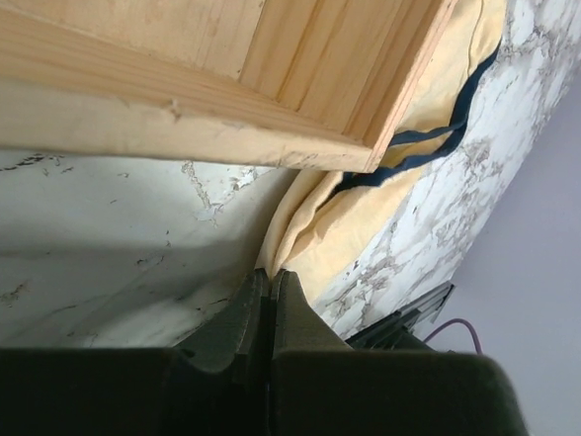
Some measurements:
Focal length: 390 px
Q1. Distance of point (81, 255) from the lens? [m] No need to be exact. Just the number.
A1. 0.10

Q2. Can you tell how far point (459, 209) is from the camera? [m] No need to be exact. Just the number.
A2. 0.46

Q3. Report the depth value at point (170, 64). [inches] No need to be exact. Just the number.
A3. 3

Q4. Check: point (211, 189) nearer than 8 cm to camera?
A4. no

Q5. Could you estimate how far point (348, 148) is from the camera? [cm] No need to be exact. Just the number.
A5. 8

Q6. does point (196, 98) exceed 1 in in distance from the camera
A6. yes

